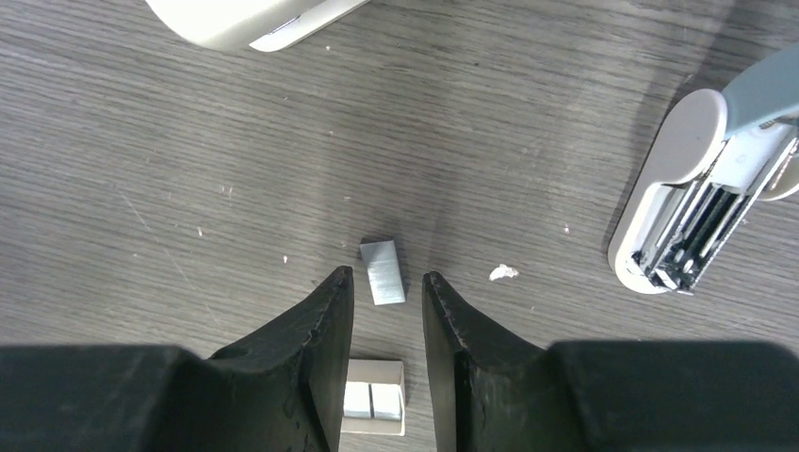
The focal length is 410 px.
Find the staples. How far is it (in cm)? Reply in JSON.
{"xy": [383, 271], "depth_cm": 15.1}
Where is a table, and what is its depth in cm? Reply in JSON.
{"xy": [188, 169], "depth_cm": 14.7}
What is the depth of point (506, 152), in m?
0.132
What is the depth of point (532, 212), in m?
0.140
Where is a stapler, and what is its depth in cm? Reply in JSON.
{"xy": [682, 212], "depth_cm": 11.7}
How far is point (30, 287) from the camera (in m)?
0.179
